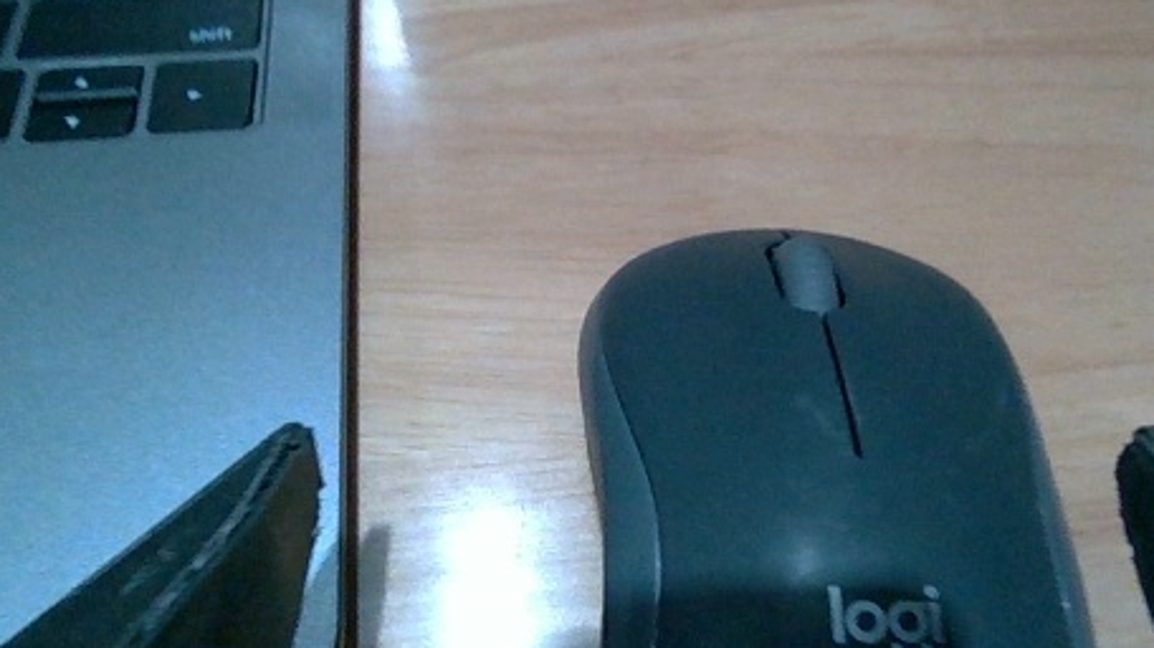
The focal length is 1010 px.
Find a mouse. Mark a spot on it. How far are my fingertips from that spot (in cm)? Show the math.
Where the fingertips would meet: pixel (707, 466), depth ≈ 10.0 cm
Mouse: pixel (849, 639), depth ≈ 9.6 cm
Forward = object depth - fingertip depth = 9.6 - 10.0 = -0.4 cm
Right of the fingertips ≈ 1.3 cm
Down from the fingertips ≈ 1.6 cm
Straight-line distance = √(forward² + right² + down²) = √((-0.4)² + 1.3² + 1.6²) = 2.1 cm
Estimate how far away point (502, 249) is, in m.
0.17
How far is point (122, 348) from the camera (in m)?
0.14
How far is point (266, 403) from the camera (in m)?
0.14
